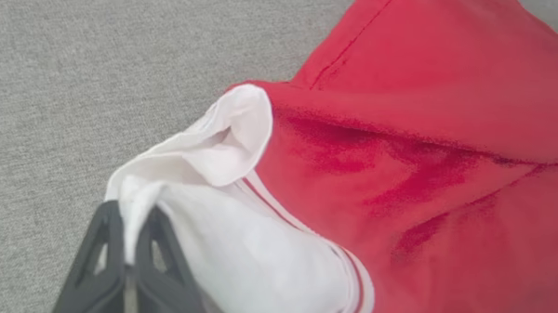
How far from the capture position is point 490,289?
0.252 meters

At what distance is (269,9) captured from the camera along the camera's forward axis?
0.311 m

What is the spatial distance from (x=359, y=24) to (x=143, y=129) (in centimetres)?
16.9

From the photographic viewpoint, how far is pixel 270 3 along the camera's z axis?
12.41 inches

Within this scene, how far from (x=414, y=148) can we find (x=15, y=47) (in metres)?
0.225

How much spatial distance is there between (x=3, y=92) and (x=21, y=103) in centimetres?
1.2

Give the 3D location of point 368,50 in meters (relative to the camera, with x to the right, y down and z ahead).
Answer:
(0.054, -0.066, 0.313)

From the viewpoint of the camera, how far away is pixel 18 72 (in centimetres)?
21.1

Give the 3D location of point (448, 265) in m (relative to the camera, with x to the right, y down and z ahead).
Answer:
(0.080, 0.053, 0.246)

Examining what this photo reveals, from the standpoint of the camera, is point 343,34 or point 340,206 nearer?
point 340,206

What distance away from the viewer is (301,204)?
0.757ft

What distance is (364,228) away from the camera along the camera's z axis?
0.238 m

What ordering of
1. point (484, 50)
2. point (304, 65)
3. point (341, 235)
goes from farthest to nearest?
point (484, 50) > point (304, 65) > point (341, 235)

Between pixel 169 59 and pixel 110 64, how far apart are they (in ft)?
0.112

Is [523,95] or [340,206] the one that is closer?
[340,206]

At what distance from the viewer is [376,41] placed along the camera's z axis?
0.320 metres

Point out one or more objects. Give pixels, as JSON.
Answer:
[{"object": "white sleeve", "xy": [245, 259]}]

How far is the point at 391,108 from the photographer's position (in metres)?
0.271
